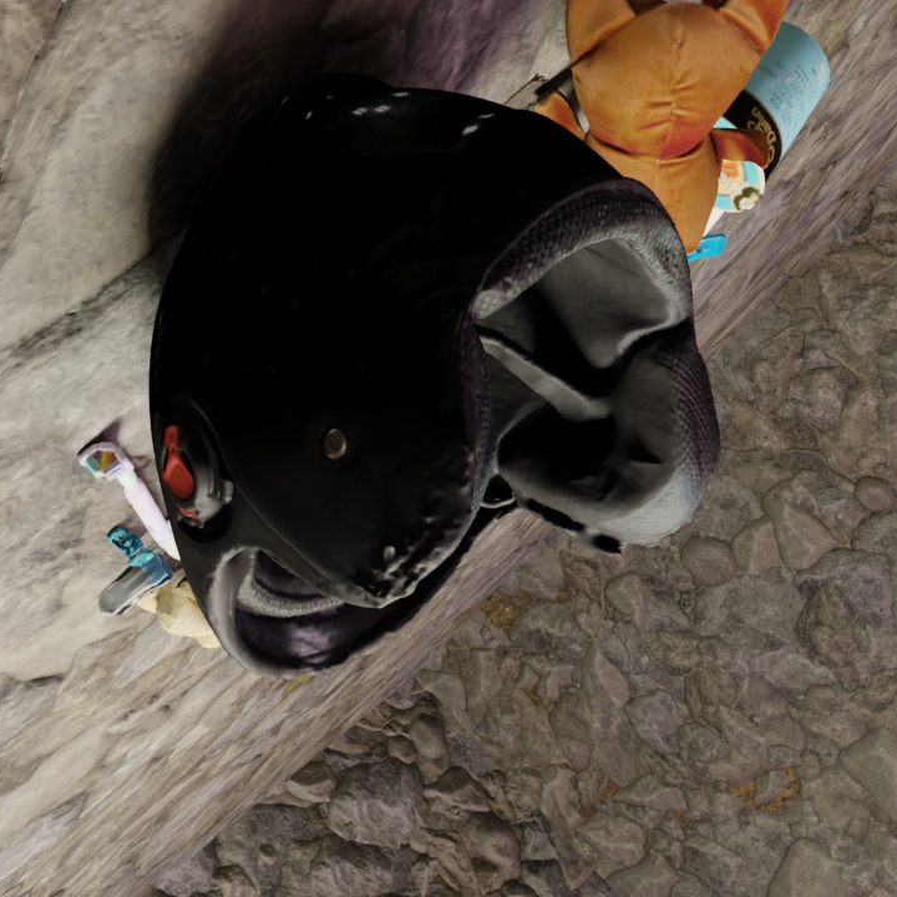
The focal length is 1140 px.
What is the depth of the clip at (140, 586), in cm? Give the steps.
Opposite edges: (99, 609), (170, 558)
Actual size across the line of sight ≈ 6.1 cm
Size in the image = √((170 − 99)² + (609 − 558)²) = 87 px
Distance from the camera = focal length × actual size / size in the image = 1140 × 6.1 / 87 = 79.9 cm
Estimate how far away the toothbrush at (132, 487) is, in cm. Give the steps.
Opposite edges: (80, 451), (179, 554)
Actual size across the line of sight ≈ 8.6 cm
Size in the image = √((179 − 80)² + (554 − 451)²) = 143 px
Distance from the camera = focal length × actual size / size in the image = 1140 × 8.6 / 143 = 68.6 cm
